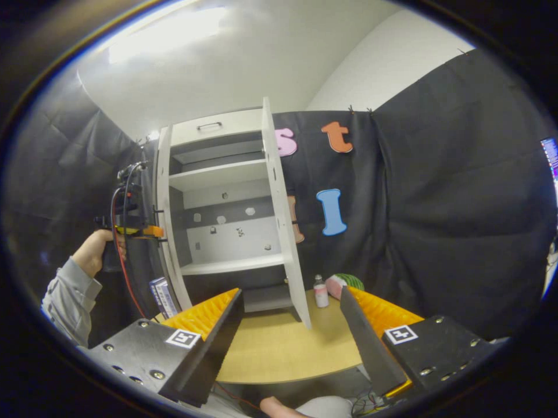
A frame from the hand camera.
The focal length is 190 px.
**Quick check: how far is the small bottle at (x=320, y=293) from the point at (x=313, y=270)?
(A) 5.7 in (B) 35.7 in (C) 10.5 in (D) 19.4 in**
C

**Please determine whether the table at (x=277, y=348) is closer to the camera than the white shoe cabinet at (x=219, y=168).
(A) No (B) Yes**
B

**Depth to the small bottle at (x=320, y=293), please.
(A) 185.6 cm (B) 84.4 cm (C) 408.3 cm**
B

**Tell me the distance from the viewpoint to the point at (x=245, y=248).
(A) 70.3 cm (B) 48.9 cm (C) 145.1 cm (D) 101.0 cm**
D

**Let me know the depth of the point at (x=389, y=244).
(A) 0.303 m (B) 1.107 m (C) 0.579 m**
B

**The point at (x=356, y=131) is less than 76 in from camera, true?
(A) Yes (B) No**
A

